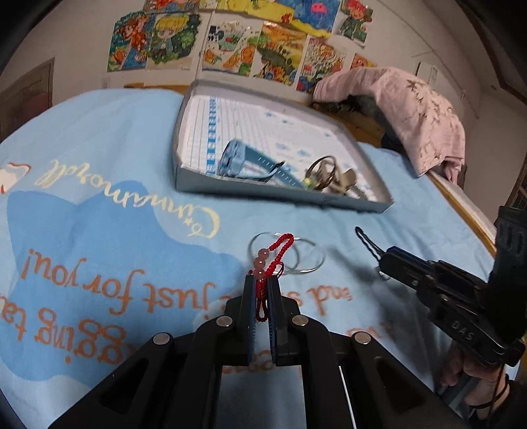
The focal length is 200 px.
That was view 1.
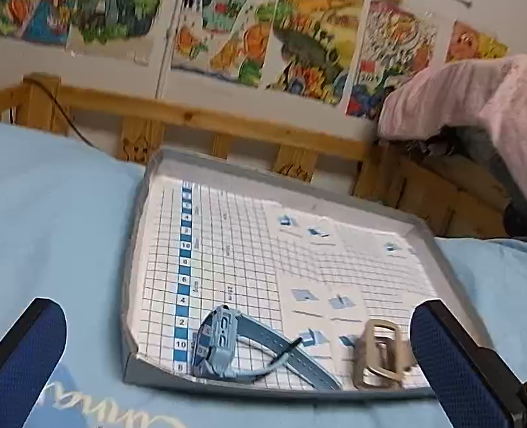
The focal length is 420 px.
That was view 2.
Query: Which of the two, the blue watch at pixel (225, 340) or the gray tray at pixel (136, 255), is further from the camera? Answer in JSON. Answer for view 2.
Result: {"estimate": "gray tray"}
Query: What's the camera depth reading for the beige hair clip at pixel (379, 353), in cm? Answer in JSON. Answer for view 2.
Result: {"estimate_cm": 32.0}
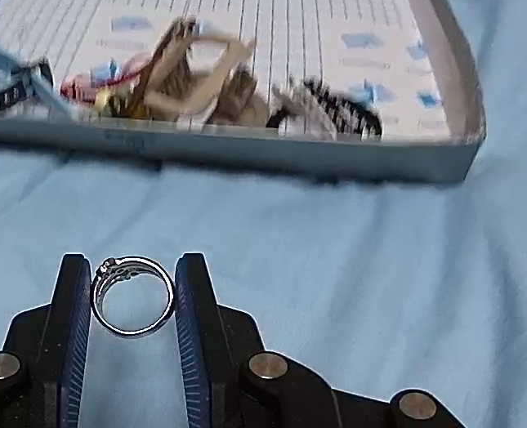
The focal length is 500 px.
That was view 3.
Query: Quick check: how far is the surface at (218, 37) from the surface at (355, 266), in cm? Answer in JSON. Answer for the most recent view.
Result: {"estimate_cm": 13.7}
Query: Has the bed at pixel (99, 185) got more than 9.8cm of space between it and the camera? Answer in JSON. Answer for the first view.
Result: {"estimate": true}
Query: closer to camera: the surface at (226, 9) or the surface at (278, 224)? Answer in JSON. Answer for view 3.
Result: {"estimate": "surface at (278, 224)"}
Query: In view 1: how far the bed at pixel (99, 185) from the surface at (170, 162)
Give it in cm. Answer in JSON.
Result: {"estimate_cm": 8.8}
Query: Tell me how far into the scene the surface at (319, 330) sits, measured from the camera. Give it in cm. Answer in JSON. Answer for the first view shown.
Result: {"estimate_cm": 7.2}
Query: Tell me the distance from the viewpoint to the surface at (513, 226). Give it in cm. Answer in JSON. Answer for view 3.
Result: {"estimate_cm": 18.3}
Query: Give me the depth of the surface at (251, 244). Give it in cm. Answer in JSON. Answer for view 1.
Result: {"estimate_cm": 17.8}
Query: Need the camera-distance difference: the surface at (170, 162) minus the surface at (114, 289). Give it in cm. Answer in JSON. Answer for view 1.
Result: {"estimate_cm": 10.7}
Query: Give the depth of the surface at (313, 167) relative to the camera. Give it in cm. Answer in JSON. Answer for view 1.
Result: {"estimate_cm": 28.2}
